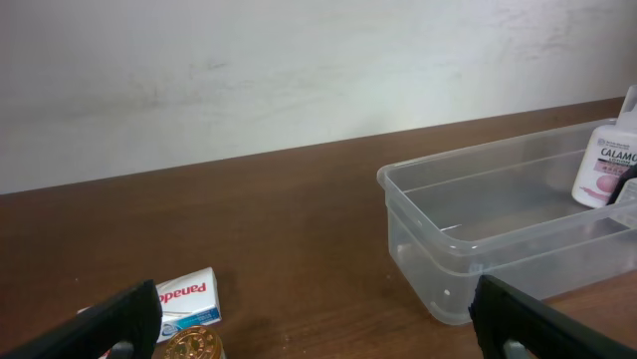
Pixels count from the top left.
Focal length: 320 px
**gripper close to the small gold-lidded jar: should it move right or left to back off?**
right

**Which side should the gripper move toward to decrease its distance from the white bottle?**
right

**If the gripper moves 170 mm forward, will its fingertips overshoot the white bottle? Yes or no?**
no

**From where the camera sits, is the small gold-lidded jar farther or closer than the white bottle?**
closer

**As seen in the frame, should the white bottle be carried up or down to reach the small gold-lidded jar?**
down

